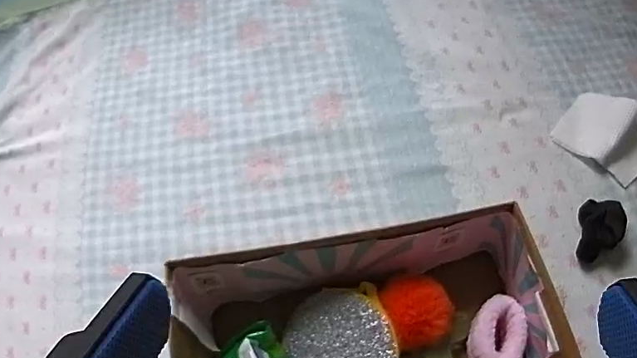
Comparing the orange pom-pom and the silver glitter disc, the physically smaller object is the orange pom-pom.
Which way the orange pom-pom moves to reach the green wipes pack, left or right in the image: left.
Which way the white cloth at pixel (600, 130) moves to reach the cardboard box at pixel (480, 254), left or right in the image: left.
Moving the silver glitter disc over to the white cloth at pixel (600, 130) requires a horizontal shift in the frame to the right.
